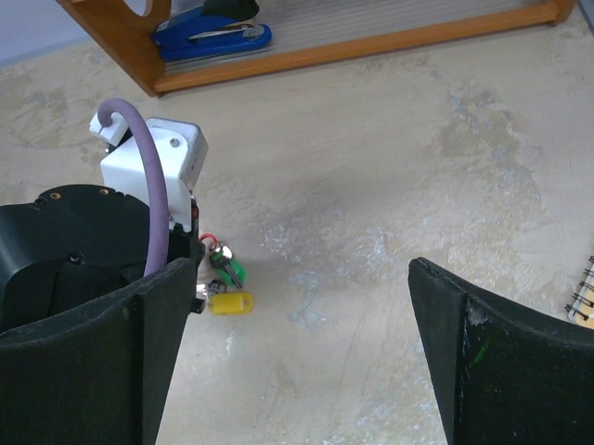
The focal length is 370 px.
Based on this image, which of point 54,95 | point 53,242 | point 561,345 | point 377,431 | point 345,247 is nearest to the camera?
point 561,345

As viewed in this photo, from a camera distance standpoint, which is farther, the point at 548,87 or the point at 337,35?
the point at 337,35

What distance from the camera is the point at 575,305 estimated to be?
12.33 inches

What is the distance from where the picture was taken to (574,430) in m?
0.063

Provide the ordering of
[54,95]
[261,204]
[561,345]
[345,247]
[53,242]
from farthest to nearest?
[54,95] > [261,204] > [345,247] > [53,242] > [561,345]

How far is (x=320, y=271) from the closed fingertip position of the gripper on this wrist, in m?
0.226

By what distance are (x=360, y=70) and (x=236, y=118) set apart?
0.526ft

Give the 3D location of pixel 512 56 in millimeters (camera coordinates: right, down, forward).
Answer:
(230, -188, 396)

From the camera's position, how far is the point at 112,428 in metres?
0.088

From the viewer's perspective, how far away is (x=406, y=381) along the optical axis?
0.327 meters

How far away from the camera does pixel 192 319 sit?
1.267 feet

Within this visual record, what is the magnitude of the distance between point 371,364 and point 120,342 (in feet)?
0.943

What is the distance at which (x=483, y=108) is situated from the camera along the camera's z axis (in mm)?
386

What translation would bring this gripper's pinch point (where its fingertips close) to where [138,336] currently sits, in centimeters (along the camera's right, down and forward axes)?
(-4.5, 1.4, -4.9)

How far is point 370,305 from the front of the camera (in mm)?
353

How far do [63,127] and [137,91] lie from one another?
120 millimetres

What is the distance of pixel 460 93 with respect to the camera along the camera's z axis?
0.396 metres

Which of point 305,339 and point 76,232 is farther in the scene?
point 305,339

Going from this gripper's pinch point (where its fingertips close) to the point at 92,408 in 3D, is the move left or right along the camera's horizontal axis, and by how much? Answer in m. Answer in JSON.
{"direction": "left", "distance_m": 0.045}

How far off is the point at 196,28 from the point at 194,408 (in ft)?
1.429

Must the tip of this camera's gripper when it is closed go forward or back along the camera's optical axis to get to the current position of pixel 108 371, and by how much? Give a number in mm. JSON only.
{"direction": "back", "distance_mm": 64}

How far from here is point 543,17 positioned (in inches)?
15.05

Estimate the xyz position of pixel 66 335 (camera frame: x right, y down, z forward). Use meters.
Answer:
(-0.048, 0.022, 0.073)

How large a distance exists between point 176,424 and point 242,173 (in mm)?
272

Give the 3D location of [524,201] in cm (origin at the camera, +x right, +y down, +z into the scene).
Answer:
(21.5, -2.5, 35.0)

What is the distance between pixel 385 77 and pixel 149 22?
0.308 m

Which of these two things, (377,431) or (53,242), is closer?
(53,242)
